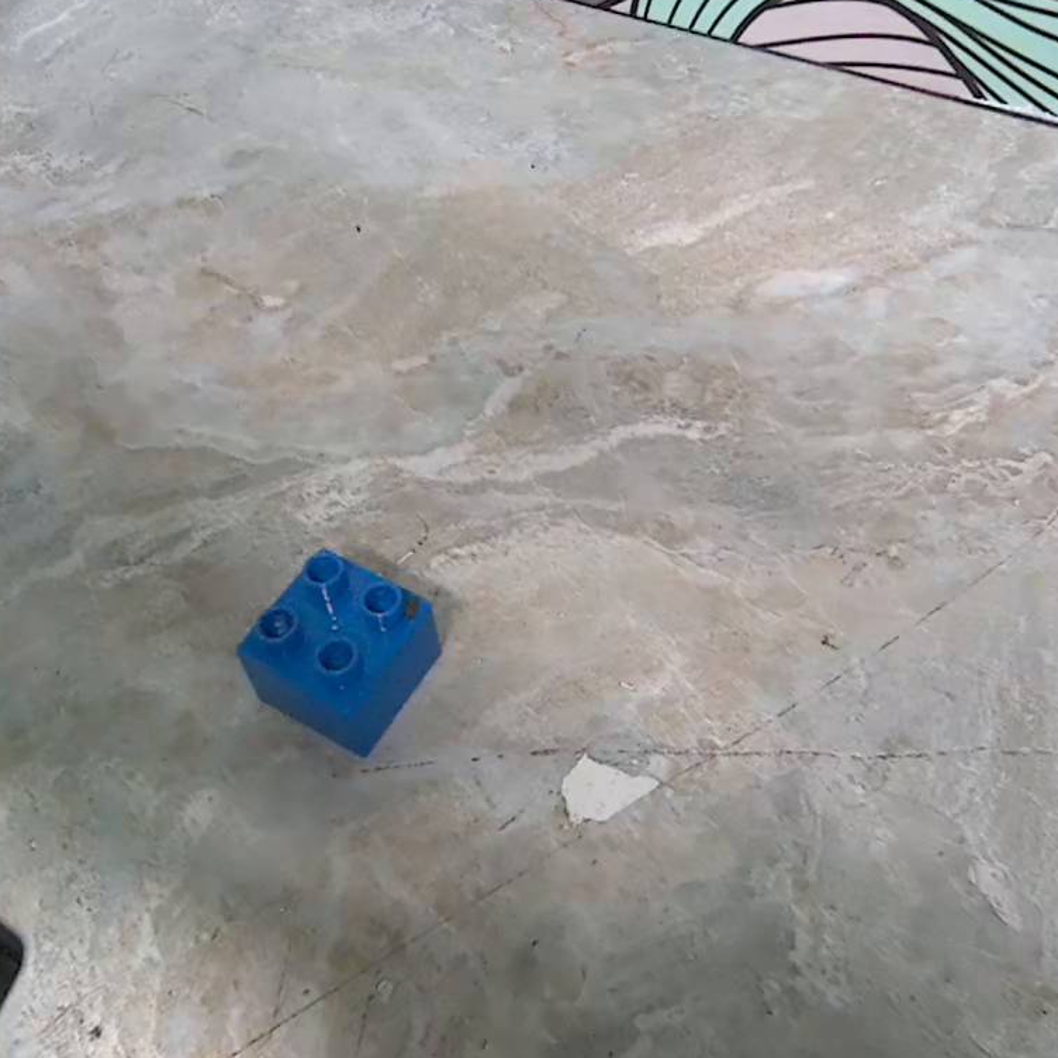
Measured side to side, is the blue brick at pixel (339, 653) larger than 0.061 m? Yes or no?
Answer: No.
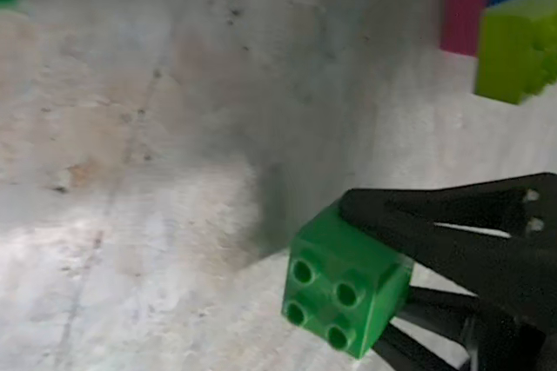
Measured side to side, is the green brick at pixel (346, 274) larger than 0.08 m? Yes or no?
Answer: No.
